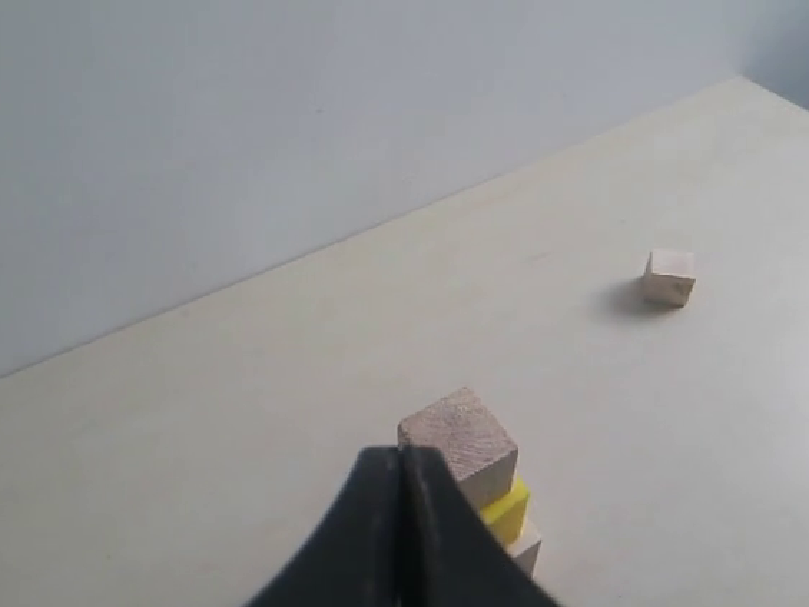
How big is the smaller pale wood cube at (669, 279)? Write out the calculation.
Actual span ≈ 5.4 cm
Edges: (665, 304), (674, 251)
Span in pixels = √((674 − 665)² + (304 − 251)²) = 54 px
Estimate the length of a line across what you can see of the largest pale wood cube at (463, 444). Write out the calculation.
Actual span ≈ 6.8 cm
Edges: (427, 408), (509, 490)
Span in pixels = √((509 − 427)² + (490 − 408)²) = 116 px
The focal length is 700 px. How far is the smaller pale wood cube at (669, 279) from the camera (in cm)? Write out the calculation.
Depth = focal length × actual span / span in pixels = 700 × 5.4 / 54 = 70.0 cm
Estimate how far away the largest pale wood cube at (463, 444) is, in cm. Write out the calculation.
Depth = focal length × actual span / span in pixels = 700 × 6.8 / 116 = 41.0 cm
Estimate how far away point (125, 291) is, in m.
0.680
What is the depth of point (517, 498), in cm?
41.7
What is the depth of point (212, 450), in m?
0.609
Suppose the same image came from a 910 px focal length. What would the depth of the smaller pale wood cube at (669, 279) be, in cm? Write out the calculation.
Depth = focal length × actual span / span in pixels = 910 × 5.4 / 54 = 91.0 cm
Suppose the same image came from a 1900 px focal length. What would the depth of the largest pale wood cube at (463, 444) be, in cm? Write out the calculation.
Depth = focal length × actual span / span in pixels = 1900 × 6.8 / 116 = 111.4 cm
